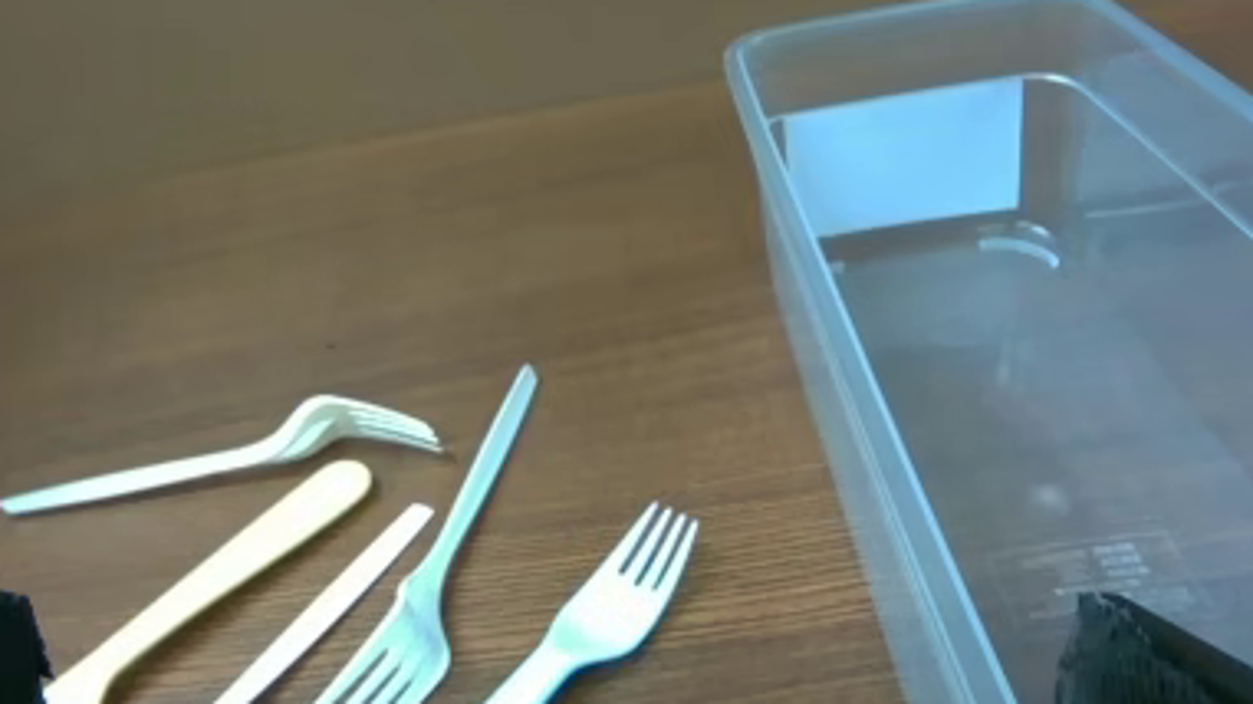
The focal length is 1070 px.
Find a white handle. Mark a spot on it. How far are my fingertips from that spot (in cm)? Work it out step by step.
Where the fingertips would meet: pixel (547, 648), depth ≈ 9.5 cm
White handle: pixel (333, 491), depth ≈ 36.7 cm
Ahead = object depth − fingertip depth = 36.7 − 9.5 = 27.2 cm
Right of the fingertips ≈ -7.6 cm
Down from the fingertips ≈ 4.2 cm
Distance = √(ahead² + right² + down²) = √(27.2² + (-7.6)² + 4.2²) = 28.6 cm
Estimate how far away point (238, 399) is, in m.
0.431
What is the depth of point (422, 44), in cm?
59.5
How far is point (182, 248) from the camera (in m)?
0.552
